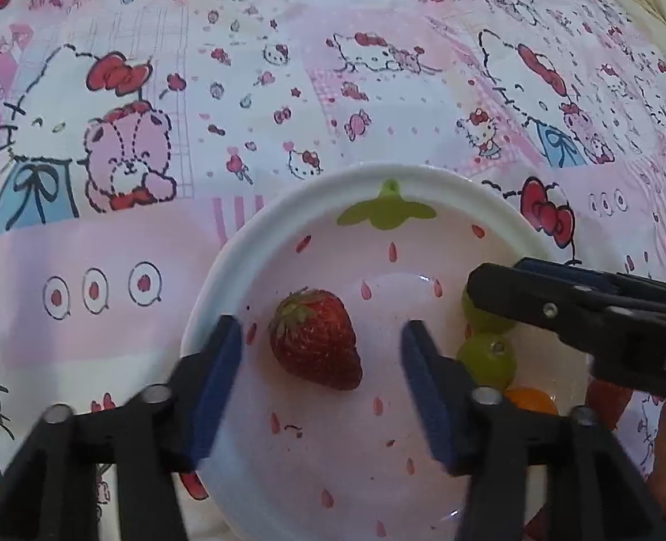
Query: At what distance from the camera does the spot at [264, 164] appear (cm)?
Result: Close to 15.5 centimetres.
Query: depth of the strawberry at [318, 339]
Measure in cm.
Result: 12.6 centimetres.
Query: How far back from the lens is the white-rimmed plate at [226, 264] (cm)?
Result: I'd estimate 12.9 centimetres.
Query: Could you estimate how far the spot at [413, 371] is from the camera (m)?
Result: That's 0.102 metres.
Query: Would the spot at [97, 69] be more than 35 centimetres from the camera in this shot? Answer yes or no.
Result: no
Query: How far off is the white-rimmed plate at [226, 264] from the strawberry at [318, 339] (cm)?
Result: Roughly 4.4 centimetres in a straight line.
